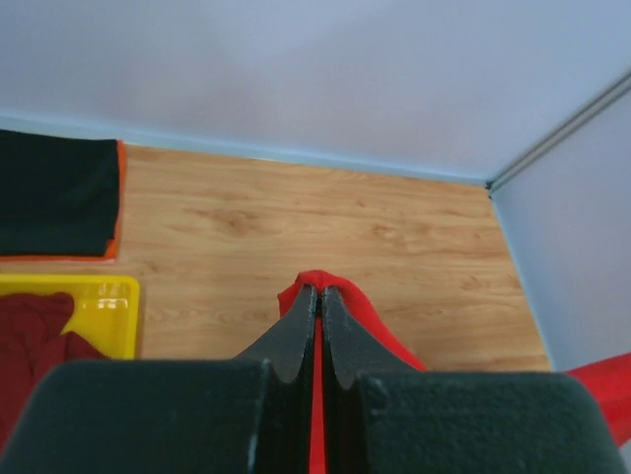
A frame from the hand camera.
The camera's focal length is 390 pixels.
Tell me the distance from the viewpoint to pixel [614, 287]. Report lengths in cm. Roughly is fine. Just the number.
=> 79
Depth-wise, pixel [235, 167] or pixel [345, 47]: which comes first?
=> pixel [345, 47]
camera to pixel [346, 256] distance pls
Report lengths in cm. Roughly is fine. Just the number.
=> 77
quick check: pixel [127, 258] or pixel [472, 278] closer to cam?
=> pixel [127, 258]
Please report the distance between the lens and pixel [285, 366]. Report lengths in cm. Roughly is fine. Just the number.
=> 7
